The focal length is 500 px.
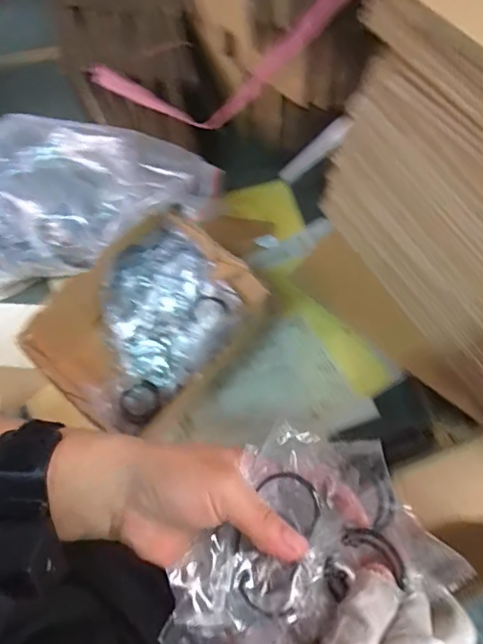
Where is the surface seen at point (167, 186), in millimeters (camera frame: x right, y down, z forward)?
(-70, -130, 480)

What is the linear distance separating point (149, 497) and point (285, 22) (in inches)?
15.10

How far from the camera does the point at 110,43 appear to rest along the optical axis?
2.059 ft

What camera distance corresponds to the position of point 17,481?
297 mm

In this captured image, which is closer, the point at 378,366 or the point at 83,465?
the point at 83,465

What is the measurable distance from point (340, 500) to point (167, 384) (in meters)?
0.286

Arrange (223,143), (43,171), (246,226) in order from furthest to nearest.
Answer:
(223,143), (246,226), (43,171)

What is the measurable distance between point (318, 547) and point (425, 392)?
11.93 inches

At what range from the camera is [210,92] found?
56.3 centimetres

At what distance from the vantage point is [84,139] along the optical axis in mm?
511

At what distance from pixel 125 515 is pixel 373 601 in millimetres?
140

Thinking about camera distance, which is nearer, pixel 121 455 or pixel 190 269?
pixel 121 455

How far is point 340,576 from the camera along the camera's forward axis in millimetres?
286

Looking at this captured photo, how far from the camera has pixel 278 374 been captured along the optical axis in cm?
55.9

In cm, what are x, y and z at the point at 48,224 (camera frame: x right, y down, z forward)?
(-20.0, -10.2, 53.0)

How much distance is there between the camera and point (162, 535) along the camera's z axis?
293mm

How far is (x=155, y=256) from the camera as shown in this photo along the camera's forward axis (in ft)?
1.797

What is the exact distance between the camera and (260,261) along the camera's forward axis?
624 mm

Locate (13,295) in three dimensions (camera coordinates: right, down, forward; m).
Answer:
(-0.264, -0.031, 0.595)

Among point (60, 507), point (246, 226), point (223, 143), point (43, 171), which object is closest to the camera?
point (60, 507)

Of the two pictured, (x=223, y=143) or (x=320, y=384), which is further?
(x=223, y=143)

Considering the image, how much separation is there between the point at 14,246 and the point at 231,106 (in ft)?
0.869

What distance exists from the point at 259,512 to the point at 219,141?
543 mm
